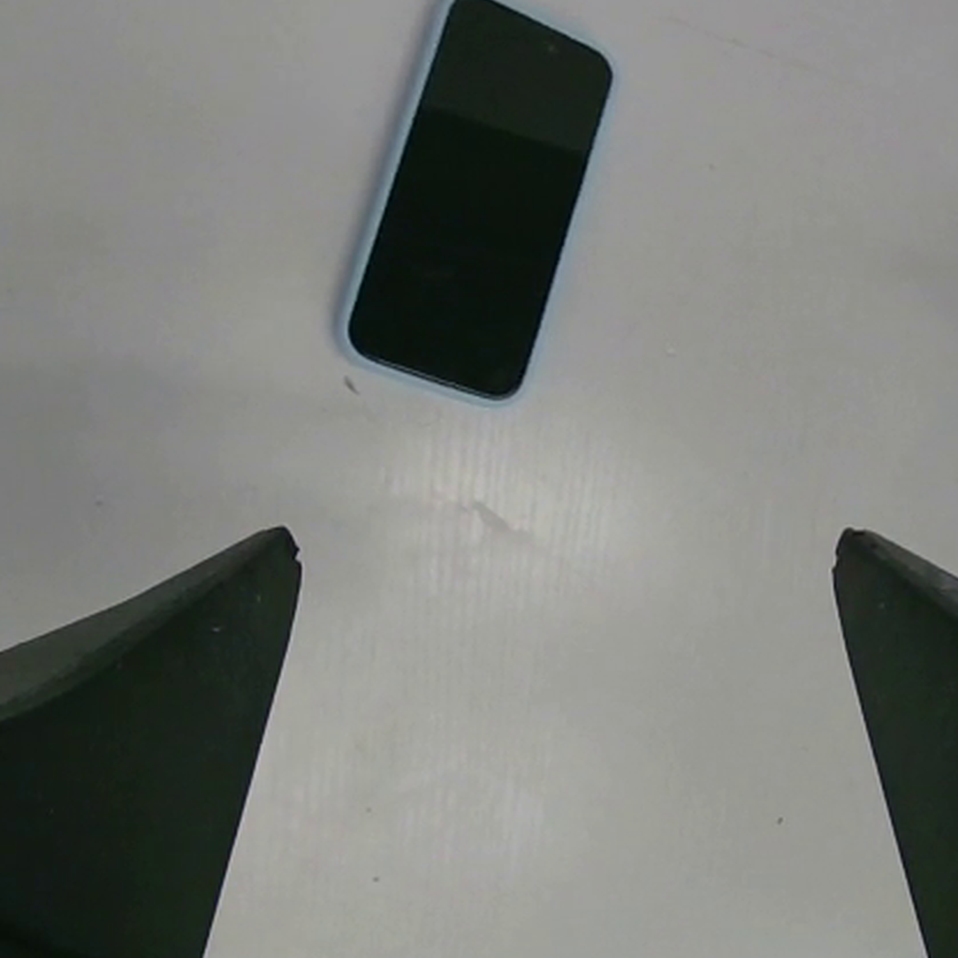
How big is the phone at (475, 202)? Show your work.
Actual size ≈ 14.5 cm
Endpoints: (423, 378), (531, 18)
Size in pixels = sqrt((531 - 423)^2 + (378 - 18)^2) = 376 px
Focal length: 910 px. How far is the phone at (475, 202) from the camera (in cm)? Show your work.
Depth = focal length * actual size / size in pixels = 910 * 14.5 / 376 = 35.1 cm
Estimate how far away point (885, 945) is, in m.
0.435
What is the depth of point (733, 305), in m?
0.390
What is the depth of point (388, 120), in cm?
33.3
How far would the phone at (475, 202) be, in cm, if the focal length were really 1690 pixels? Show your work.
Depth = focal length * actual size / size in pixels = 1690 * 14.5 / 376 = 65.2 cm
